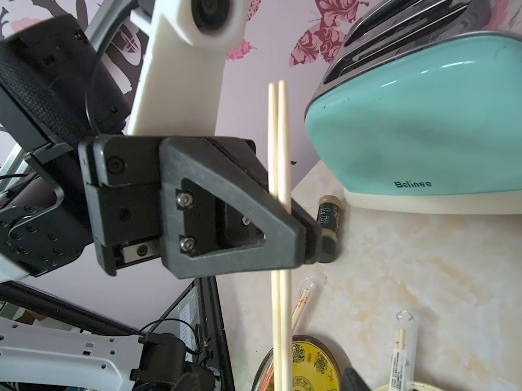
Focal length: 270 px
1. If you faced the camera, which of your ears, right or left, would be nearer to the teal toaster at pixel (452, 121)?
Left.
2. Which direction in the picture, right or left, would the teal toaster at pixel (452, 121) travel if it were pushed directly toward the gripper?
Left.
